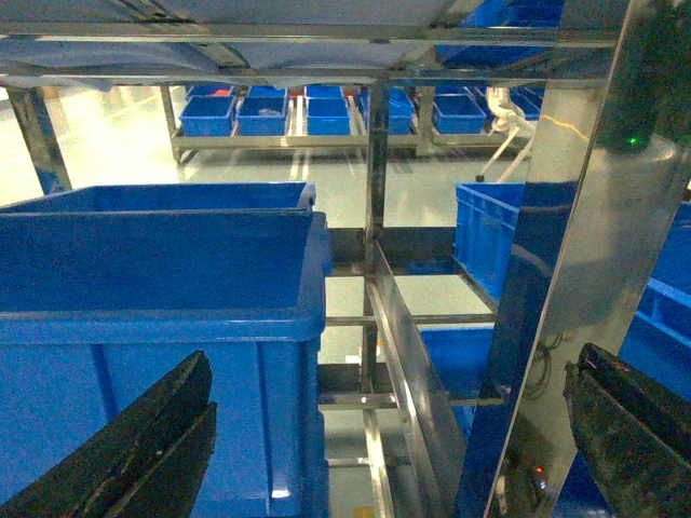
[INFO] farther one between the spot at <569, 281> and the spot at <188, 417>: spot at <569, 281>
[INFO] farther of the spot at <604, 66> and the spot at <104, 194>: spot at <104, 194>
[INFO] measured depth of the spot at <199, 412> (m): 0.093
